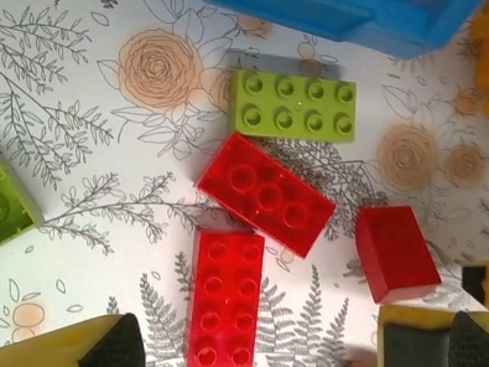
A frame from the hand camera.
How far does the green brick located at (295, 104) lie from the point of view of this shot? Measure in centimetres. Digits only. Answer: 24.1
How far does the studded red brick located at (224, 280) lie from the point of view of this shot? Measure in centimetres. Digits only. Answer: 22.7
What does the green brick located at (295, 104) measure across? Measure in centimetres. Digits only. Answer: 3.2
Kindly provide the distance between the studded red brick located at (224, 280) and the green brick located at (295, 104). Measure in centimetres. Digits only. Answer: 9.2
